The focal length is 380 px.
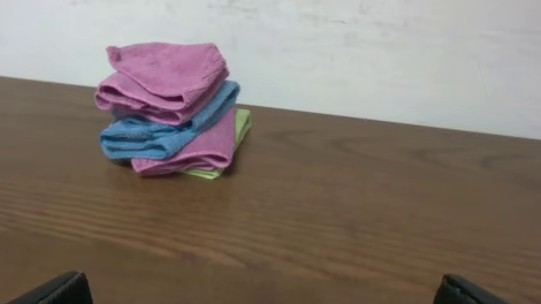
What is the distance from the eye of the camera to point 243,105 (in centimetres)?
64.6

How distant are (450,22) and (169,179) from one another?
46.8 cm

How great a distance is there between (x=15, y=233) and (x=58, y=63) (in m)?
0.45

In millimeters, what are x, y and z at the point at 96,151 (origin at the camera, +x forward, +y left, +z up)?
(469, 223, 1)

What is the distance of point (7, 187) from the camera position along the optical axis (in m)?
0.39

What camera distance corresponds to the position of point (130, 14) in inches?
24.48

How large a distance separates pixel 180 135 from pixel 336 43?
0.32 metres

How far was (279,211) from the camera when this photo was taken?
39.4 cm

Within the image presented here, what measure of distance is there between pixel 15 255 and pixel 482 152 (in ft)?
1.93

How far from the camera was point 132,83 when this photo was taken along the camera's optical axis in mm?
393

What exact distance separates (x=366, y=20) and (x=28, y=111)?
0.53 metres

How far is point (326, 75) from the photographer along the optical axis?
625 millimetres

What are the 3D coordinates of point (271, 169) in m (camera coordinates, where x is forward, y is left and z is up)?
(0.464, 0.000, -0.022)

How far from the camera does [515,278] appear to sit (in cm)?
33.8

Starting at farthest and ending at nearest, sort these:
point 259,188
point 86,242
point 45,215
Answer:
point 259,188 → point 45,215 → point 86,242

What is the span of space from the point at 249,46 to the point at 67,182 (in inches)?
13.94

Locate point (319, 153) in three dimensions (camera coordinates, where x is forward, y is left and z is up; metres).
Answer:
(0.510, -0.066, -0.003)

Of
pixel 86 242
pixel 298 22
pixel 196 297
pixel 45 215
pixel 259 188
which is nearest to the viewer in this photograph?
pixel 196 297

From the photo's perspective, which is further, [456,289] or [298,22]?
[298,22]

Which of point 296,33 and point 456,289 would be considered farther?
point 296,33

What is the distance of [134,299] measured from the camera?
0.28 m

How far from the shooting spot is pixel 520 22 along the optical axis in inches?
21.96

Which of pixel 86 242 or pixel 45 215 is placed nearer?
pixel 86 242
